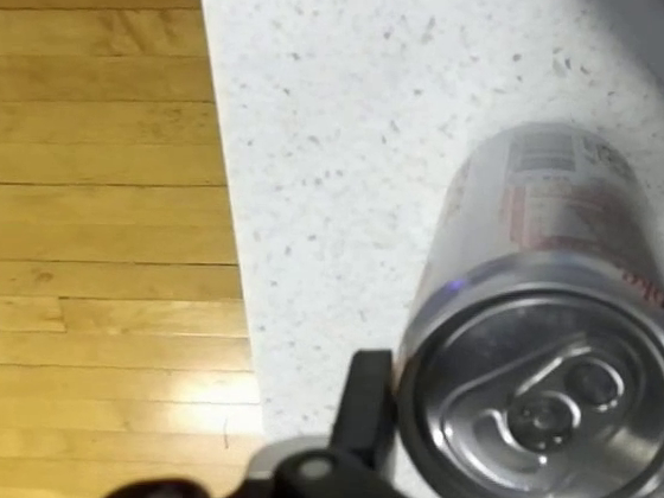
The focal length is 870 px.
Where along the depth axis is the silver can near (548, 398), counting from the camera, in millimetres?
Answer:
about 148mm
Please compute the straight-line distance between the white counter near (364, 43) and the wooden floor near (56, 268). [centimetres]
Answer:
about 117.8cm
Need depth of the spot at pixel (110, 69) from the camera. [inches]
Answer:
about 46.8in
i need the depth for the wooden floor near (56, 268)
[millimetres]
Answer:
about 1338mm
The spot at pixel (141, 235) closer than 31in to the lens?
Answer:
no
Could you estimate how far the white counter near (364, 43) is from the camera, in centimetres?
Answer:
about 23.4cm
